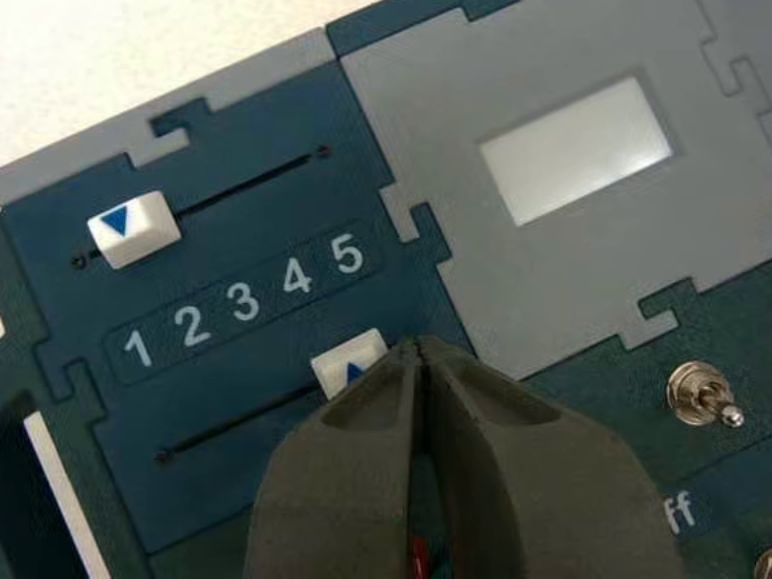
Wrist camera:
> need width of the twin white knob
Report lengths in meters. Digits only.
0.019
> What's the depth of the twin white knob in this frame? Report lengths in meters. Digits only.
0.136
